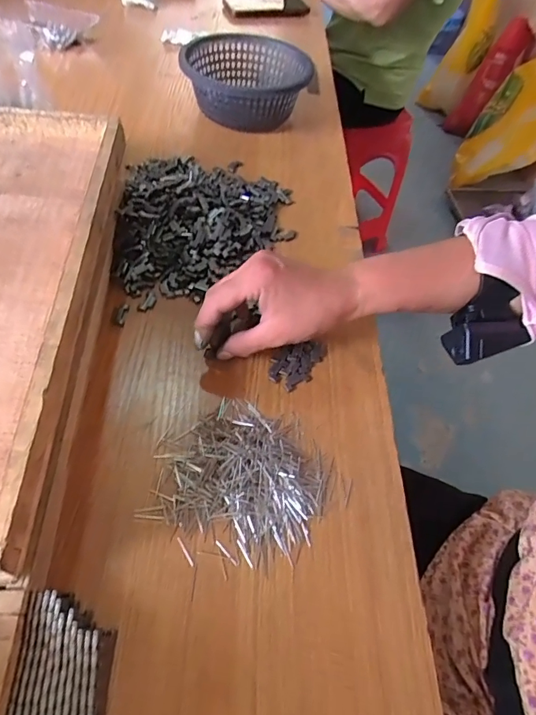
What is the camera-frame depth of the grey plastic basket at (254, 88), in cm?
60.2
